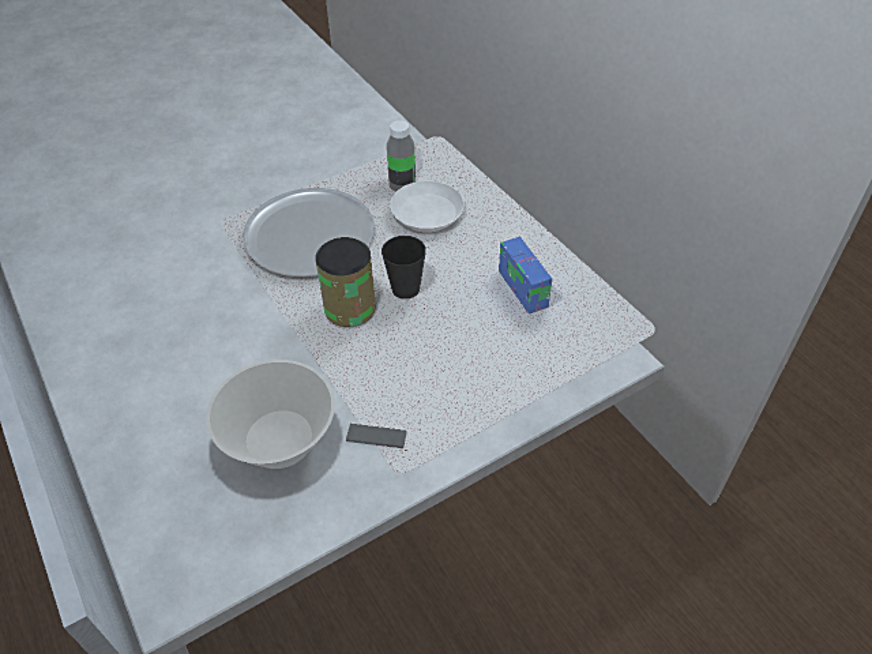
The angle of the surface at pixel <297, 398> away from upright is 28 degrees.
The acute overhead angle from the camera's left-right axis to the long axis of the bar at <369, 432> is 9 degrees.
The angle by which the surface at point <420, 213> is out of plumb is 90 degrees.
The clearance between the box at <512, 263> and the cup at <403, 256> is 113 millimeters.
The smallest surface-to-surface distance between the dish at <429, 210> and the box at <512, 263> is 112 millimeters.
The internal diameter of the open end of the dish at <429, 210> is 114 millimeters.
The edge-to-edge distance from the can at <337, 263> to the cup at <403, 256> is 20 millimeters.
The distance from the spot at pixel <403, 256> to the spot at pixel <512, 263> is 158 millimeters.
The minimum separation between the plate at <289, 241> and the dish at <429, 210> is 31 millimeters.
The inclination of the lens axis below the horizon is 48 degrees.
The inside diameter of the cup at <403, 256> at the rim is 59 millimeters.
